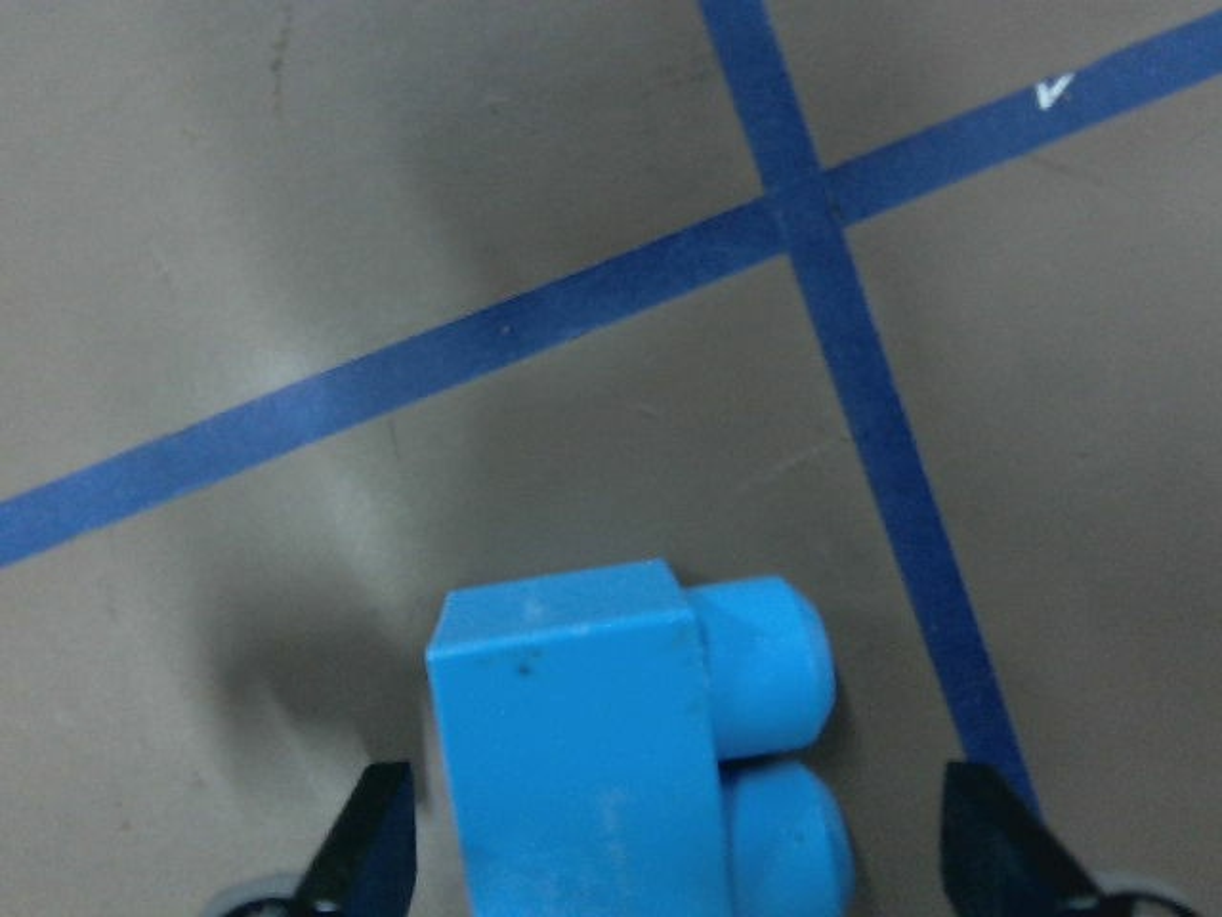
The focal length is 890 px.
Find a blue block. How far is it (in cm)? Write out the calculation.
Position in the image: (596, 692)
Opposite edges: (447, 766), (816, 731)
Apparent size = √((816 − 447)² + (766 − 731)²) = 371 px
True size ≈ 5.4 cm
Depth = focal length × true size / apparent size = 890 × 5.4 / 371 = 13.0 cm
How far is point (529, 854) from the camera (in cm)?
12.4
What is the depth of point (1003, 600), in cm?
15.8
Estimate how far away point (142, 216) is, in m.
0.139
